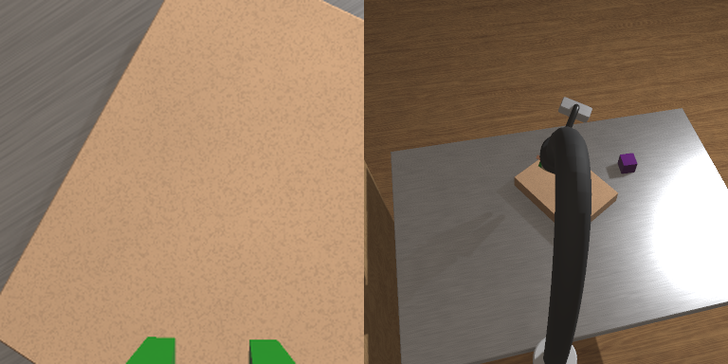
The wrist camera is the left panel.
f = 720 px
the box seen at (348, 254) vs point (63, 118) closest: The box seen at (348, 254).
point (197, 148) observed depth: 25.5 cm.
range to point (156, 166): 25.7 cm.
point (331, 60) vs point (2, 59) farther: Point (2, 59).
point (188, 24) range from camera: 26.0 cm.
